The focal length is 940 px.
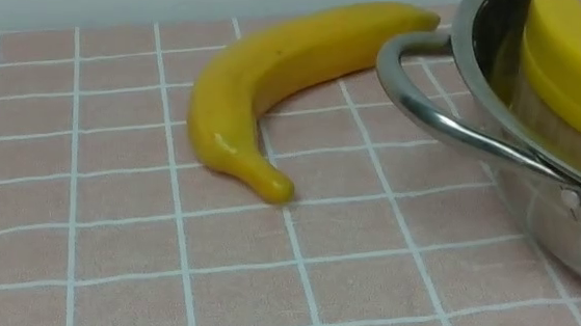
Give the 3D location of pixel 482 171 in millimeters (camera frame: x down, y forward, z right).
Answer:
(4, 388, 76)

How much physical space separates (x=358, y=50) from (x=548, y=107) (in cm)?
14.1

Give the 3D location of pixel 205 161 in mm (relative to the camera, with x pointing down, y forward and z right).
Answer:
(-1, 379, -34)

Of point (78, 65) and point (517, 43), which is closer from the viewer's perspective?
point (517, 43)

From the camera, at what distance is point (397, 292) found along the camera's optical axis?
0.327m

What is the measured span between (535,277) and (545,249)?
0.054 ft

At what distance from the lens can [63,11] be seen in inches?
19.54

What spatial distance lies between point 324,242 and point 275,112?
0.092m

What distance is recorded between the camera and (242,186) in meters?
0.375

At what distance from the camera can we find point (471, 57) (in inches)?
12.74

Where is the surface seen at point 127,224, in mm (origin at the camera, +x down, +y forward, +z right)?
(24, 354, -62)

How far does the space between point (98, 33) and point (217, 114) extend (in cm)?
13.1

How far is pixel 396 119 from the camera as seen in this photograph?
41.9cm

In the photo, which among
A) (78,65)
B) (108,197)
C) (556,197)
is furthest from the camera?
(78,65)

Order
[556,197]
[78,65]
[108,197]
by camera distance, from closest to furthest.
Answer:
[556,197] < [108,197] < [78,65]

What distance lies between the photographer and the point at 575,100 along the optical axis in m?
0.309

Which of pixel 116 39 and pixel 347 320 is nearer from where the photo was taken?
pixel 347 320

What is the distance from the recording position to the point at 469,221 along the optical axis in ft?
1.184

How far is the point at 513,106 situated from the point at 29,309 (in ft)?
0.611

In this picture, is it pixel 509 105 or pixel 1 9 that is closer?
pixel 509 105

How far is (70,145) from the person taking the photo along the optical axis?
1.301 ft

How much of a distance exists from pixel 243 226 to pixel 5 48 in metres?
0.188

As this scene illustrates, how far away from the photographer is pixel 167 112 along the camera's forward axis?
0.420 metres
